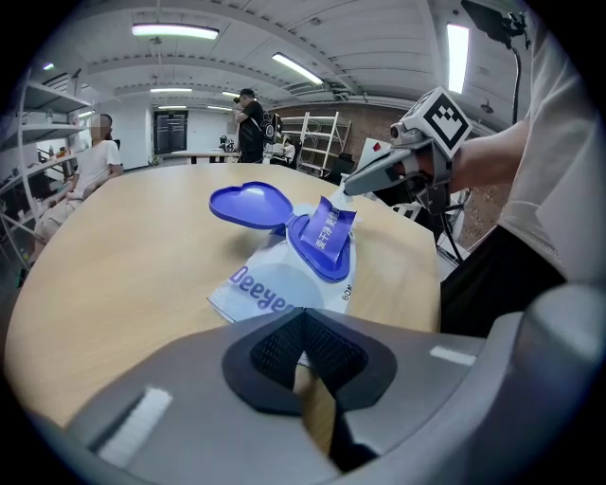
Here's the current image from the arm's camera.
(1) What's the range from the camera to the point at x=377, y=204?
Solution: 0.592 m
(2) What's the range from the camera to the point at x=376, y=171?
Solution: 0.164 m
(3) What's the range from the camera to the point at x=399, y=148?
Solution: 0.161 m
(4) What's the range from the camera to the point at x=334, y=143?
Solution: 3.524 m
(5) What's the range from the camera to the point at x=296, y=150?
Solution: 3.529 m
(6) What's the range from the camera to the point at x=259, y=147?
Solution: 1.593 m
